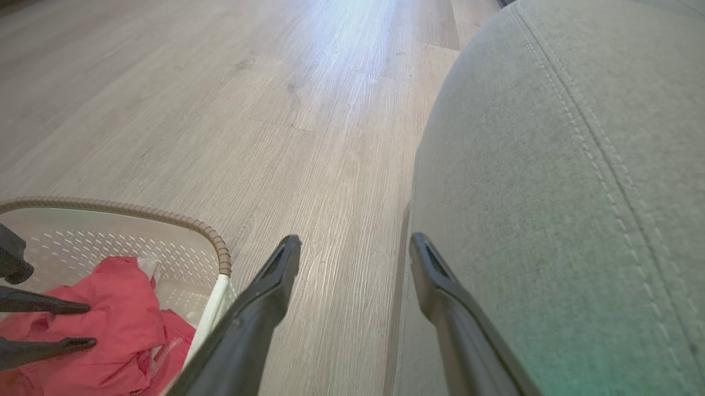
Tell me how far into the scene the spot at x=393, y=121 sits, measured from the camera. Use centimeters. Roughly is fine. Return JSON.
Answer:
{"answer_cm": 67}
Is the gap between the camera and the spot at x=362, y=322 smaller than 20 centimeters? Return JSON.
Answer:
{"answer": false}
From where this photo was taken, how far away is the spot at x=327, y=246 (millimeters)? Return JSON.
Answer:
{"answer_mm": 449}
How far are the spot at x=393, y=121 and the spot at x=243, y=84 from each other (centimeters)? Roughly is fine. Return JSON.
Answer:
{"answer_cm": 40}
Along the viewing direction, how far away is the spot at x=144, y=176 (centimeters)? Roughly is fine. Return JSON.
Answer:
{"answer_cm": 49}
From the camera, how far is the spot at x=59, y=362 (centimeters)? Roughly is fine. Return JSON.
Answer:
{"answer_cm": 22}
